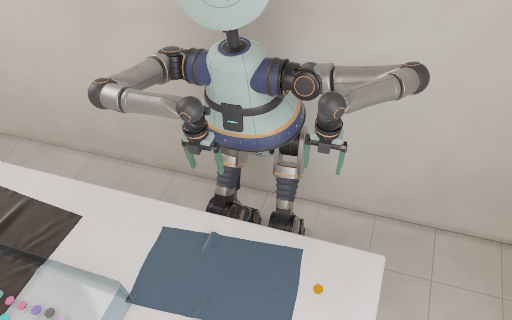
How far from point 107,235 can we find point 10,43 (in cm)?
139.7

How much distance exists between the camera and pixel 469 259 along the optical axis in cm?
199.7

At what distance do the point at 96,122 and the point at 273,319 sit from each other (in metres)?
1.763

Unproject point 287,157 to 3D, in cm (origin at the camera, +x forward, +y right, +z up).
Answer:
(210.8, 15.9, 1.3)

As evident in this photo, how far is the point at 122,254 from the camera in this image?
1.351m

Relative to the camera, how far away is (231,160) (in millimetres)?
1721

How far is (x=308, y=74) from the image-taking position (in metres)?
1.198

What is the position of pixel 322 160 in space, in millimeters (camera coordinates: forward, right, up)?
(2035, 325, -2)

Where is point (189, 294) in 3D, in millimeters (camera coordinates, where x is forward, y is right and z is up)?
(1236, -197, -399)

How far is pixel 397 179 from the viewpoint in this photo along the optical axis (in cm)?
195.7

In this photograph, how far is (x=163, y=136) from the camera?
91.96 inches

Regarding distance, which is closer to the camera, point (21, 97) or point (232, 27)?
point (232, 27)

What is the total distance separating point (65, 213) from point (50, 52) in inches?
41.06

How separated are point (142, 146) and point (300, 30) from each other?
1.325 m

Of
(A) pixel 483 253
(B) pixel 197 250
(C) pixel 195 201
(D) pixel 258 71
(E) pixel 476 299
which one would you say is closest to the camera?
(D) pixel 258 71

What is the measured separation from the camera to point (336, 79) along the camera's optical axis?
1.182 meters

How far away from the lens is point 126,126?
2.385m

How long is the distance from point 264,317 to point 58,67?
1.742 meters

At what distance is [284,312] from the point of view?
117.1 cm

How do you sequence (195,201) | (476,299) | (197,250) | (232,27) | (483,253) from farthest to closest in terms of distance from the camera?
(195,201) → (483,253) → (476,299) → (197,250) → (232,27)

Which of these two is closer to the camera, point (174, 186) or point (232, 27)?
point (232, 27)

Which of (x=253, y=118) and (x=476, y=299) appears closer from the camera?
(x=253, y=118)

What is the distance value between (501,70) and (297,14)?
28.19 inches
